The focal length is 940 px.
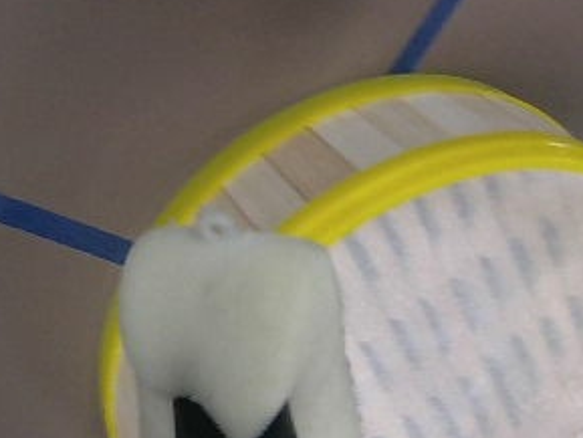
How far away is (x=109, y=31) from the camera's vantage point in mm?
298

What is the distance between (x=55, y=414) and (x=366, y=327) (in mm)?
130

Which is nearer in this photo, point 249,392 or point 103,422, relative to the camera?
point 249,392

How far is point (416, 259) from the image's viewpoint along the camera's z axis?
1.112 ft

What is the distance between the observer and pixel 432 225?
0.33m

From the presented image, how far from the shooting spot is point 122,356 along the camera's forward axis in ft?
1.12

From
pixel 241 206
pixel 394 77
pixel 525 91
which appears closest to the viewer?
pixel 241 206

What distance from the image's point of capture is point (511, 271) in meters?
0.36

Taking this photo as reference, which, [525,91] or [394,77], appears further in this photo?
[525,91]

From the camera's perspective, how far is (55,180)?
1.052 feet

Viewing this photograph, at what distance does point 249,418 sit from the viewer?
0.14 meters

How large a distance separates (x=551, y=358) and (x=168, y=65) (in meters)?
0.20

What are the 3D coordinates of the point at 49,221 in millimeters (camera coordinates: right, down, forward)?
(-85, 1, 326)

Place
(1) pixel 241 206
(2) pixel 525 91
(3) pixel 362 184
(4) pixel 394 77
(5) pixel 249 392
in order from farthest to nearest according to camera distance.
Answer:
(2) pixel 525 91
(4) pixel 394 77
(1) pixel 241 206
(3) pixel 362 184
(5) pixel 249 392

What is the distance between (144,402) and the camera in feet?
0.50

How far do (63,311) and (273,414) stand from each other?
0.22 metres

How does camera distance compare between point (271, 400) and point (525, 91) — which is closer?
point (271, 400)

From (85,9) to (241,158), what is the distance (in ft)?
0.25

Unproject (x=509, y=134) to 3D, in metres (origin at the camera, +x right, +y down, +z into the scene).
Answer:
(0.070, -0.028, 0.317)

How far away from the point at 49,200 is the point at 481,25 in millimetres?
170

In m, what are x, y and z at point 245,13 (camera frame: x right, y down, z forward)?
(-0.015, -0.069, 0.313)

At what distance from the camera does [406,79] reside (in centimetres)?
34.9

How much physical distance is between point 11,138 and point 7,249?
4.4cm
